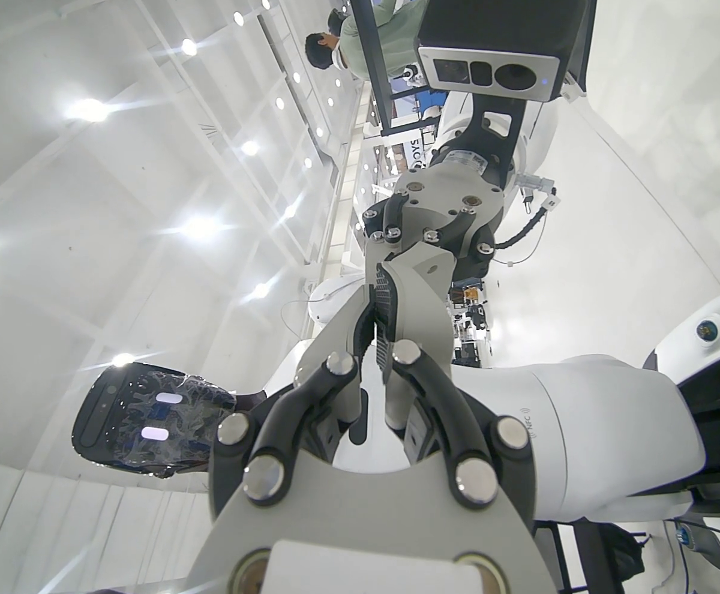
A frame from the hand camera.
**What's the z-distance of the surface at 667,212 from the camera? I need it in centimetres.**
102.0 centimetres

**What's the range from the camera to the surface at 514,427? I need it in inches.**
2.9 inches

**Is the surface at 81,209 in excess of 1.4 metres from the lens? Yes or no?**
yes

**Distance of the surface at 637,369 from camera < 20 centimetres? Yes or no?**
no

